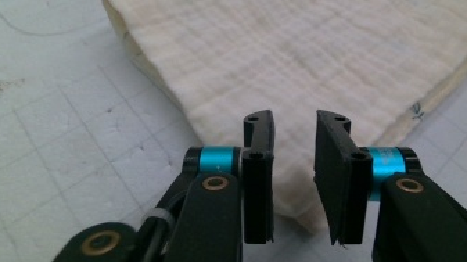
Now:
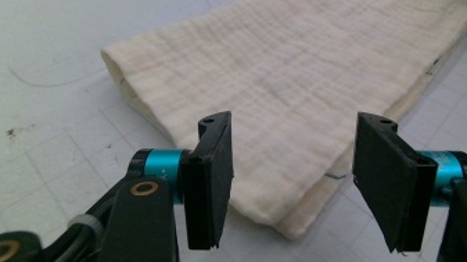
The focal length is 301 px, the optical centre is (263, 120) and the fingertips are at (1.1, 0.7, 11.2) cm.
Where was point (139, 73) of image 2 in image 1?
[146, 26]
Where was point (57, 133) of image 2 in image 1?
[50, 91]
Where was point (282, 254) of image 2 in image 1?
[301, 248]
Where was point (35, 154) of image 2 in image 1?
[24, 114]
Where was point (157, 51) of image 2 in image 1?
[167, 2]
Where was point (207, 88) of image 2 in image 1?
[224, 50]
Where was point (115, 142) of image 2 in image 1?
[116, 105]
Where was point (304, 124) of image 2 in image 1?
[334, 100]
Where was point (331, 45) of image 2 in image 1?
[368, 9]
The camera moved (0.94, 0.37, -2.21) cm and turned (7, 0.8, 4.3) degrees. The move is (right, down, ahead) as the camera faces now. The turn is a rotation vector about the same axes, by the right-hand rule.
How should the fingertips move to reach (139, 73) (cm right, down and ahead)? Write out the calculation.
In image 1: (146, 26)
Lens distortion: small
With the camera's turn undone = (146, 26) rotated by (-7, -0.8, -4.3) degrees = (139, 73)
Disparity in x = 139 - 139 = 0 px, too small to triangulate
Depth ≈ 17.6 cm
Right of the camera = (x - centre x) × depth / focal length = (139 - 263) × 17.6 / 301 = -7.3 cm
Down from the camera = (y - centre y) × depth / focal length = (73 - 120) × 17.6 / 301 = -2.7 cm
From the fingertips = (right, down, depth) - fingertips = (-7.3, -2.7, 17.6) - (1.1, 0.7, 11.2) = (-8.4, -3.4, 6.4) cm
Would closing now pinch that exact spot? no
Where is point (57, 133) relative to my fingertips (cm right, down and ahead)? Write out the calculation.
In image 1: (50, 91)
Lens distortion: small
With the camera's turn undone = (50, 91) rotated by (-7, -0.8, -4.3) degrees = (44, 144)
Disparity in x = 44 - 57 = -13 px
Pixels from centre = 44 - 263 = -219 px
Depth = (focal length × move right - pixels from centre × move ahead) / disparity = (301 × 0.94 - (-219) × (-2.21)) / (-13) = (282.94 - 483.99) / (-13) = -201.05 / (-13) = 15.5 cm
Right of the camera = (x - centre x) × depth / focal length = (57 - 263) × 15.5 / 301 = -10.6 cm
Down from the camera = (y - centre y) × depth / focal length = (133 - 120) × 15.5 / 301 = 0.7 cm
From the fingertips = (right, down, depth) - fingertips = (-10.6, 0.7, 15.5) - (1.1, 0.7, 11.2) = (-11.7, 0.0, 4.3) cm
Would closing now pinch that exact spot? no
